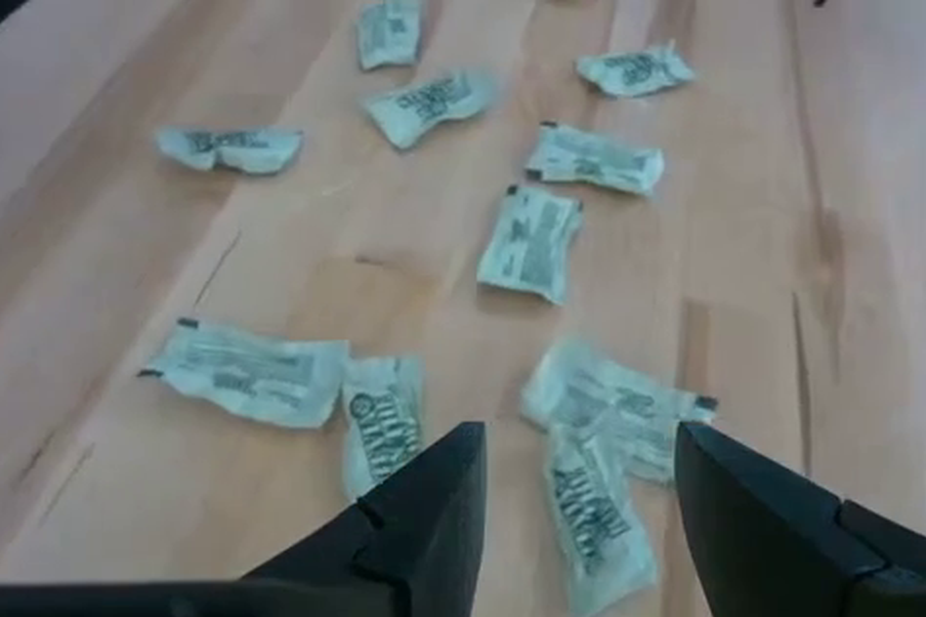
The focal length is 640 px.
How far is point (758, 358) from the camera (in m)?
0.226
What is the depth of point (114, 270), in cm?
21.9
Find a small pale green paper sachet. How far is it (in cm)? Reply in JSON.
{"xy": [262, 377], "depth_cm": 19.8}
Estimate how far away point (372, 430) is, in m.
0.189
